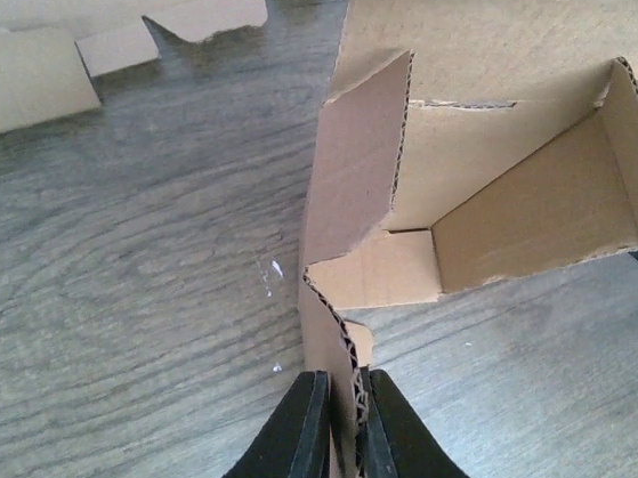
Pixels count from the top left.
To face the paper box near (490,152) head-on, the hand should translate 6.1 cm right and 2.4 cm up.
Projected onto the approach axis, the distance from the fingertips to the paper box near (490,152) comes to 11.0 cm.
